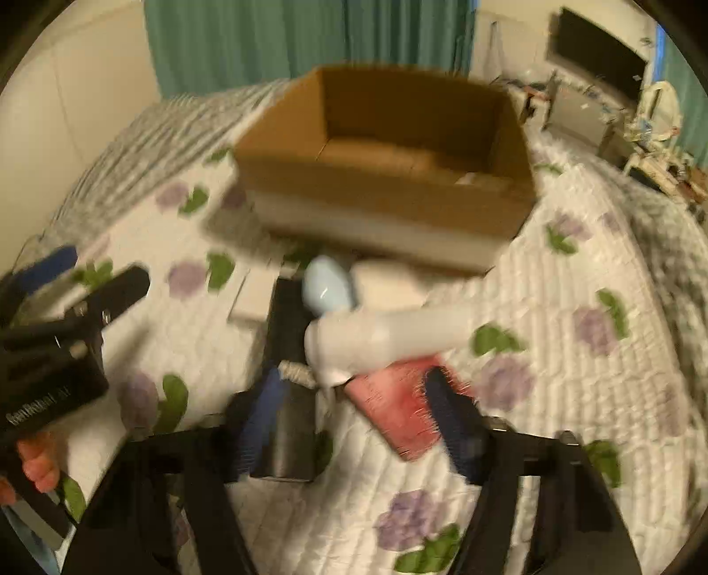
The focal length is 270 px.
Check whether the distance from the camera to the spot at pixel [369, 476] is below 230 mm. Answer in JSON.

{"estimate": true}

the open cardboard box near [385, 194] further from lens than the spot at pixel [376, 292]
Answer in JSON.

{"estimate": false}

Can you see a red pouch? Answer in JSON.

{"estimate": true}

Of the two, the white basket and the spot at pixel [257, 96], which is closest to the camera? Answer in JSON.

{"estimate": null}

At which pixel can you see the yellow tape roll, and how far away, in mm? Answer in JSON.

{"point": null, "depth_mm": null}

